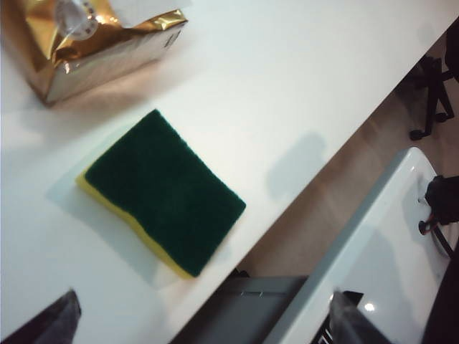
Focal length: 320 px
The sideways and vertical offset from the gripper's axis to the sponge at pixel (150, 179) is 4.9 cm to the left and 3.1 cm down.
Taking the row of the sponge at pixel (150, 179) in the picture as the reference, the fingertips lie below it.
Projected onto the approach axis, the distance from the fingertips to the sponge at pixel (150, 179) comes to 12.4 cm.
